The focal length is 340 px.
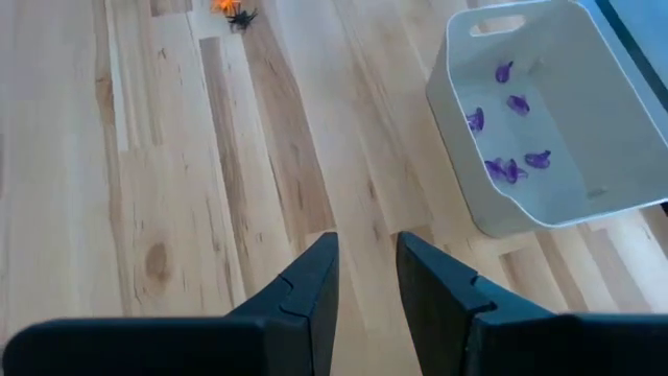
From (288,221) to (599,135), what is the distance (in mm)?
294

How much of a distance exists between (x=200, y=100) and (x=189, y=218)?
0.389 feet

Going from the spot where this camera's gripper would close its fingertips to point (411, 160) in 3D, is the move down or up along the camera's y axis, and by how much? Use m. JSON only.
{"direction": "up", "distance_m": 0.045}

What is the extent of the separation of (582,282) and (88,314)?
0.421 metres

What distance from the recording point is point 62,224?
0.283 m

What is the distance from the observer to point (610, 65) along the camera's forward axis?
0.288m

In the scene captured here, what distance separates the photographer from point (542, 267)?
306 mm

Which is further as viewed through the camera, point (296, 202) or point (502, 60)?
point (502, 60)

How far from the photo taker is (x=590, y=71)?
1.002ft

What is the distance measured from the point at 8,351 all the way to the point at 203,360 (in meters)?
0.020

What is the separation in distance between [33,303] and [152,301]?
9.0 centimetres

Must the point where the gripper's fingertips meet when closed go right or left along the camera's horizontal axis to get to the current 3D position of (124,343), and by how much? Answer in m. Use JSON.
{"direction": "left", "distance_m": 0.033}

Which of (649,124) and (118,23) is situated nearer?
(649,124)

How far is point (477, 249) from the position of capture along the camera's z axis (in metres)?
0.307

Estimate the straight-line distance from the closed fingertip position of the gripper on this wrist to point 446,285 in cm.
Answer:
4.1

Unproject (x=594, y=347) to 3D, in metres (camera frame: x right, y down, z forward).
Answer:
(0.027, 0.017, 0.035)

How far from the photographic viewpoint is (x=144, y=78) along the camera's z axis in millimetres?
334

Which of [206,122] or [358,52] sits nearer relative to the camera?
[206,122]

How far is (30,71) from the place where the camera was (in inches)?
12.83

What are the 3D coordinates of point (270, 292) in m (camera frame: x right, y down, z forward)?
(-0.014, 0.020, 0.066)

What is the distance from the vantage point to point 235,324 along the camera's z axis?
3.5 cm

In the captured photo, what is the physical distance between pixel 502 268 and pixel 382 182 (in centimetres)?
13.3

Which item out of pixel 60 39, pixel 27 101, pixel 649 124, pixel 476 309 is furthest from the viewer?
pixel 60 39

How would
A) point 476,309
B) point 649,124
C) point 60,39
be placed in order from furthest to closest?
1. point 60,39
2. point 649,124
3. point 476,309

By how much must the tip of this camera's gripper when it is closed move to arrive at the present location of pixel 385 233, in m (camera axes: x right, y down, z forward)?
(0.030, 0.022, 0.195)

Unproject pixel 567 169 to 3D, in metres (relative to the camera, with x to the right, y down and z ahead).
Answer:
(0.226, -0.018, 0.335)

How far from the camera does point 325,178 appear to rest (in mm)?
317
